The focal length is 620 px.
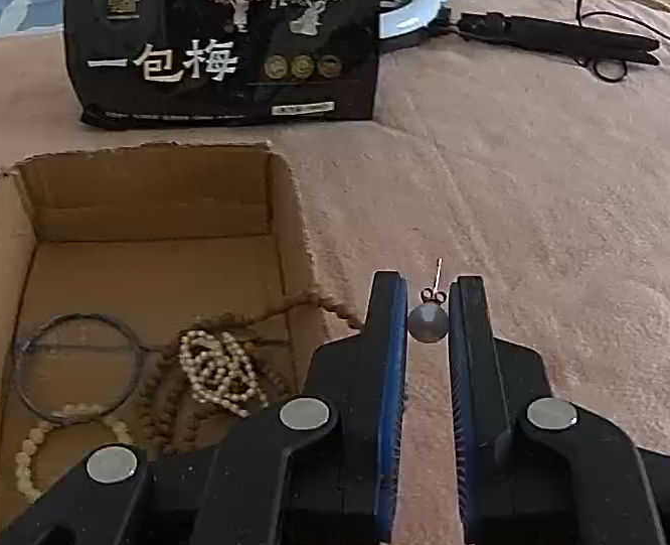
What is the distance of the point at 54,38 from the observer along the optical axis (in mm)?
535

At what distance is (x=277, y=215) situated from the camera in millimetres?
355

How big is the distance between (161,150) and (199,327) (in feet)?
0.328

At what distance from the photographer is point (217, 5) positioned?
41.1 cm

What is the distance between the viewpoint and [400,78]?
52.3cm

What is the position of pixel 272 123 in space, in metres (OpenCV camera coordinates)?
(-0.049, -0.113, 0.468)

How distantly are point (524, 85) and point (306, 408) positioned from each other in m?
0.501

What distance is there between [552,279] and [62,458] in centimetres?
29.2

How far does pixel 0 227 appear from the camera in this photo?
0.314 metres

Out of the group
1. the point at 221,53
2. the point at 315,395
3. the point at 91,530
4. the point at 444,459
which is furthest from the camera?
the point at 221,53

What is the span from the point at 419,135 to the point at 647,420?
27.0 cm

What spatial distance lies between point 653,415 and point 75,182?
346mm

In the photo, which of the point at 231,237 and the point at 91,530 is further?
the point at 231,237

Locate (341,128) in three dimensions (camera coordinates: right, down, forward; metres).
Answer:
(0.004, -0.109, 0.467)

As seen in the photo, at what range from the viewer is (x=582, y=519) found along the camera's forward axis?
6.7 cm

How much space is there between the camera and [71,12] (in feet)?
1.293

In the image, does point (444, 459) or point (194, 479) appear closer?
point (194, 479)

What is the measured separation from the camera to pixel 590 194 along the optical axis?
1.374 feet

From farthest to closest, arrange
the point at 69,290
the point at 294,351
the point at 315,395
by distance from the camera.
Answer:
1. the point at 69,290
2. the point at 294,351
3. the point at 315,395

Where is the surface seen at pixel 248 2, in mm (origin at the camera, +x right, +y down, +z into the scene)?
(-66, -189, 413)

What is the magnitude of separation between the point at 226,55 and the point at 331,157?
4.22 inches

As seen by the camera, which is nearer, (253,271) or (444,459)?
(444,459)

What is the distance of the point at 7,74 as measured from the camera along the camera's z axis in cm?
49.7
